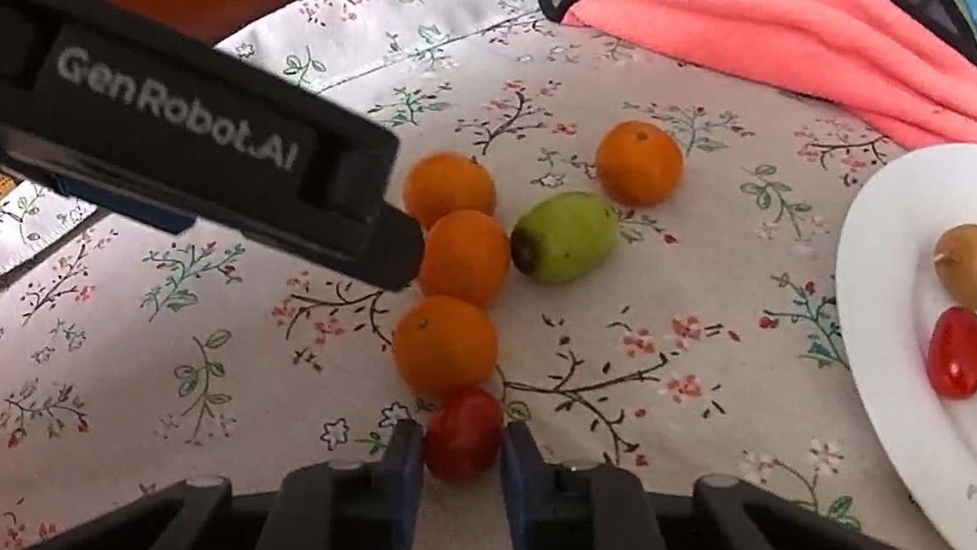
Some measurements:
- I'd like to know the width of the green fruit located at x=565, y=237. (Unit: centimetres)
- It measures about 3.8 cm.
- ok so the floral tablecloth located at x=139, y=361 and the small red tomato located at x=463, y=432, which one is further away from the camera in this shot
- My answer is the floral tablecloth.
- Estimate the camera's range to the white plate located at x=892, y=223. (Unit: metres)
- It's roughly 0.191 m from the lens.
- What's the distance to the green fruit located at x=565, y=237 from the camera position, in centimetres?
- Looks like 19.8 cm.
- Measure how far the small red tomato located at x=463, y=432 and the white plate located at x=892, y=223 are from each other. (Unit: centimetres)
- They're about 17.0 cm apart.
